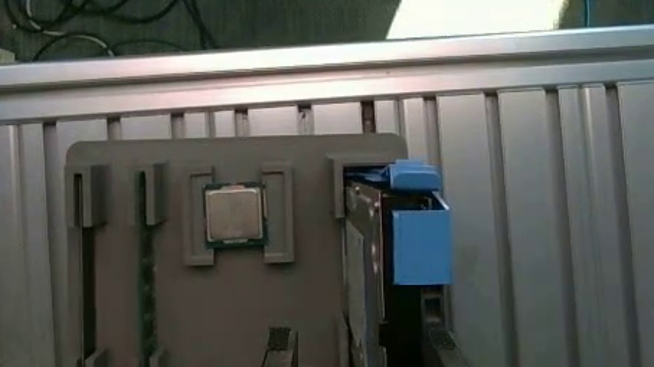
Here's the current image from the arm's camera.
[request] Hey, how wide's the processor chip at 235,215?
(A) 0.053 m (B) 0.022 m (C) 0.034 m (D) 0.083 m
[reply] (C)
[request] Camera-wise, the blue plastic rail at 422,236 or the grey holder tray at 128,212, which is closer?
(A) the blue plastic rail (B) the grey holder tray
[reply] (A)
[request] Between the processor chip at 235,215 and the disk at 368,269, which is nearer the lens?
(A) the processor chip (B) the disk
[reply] (B)
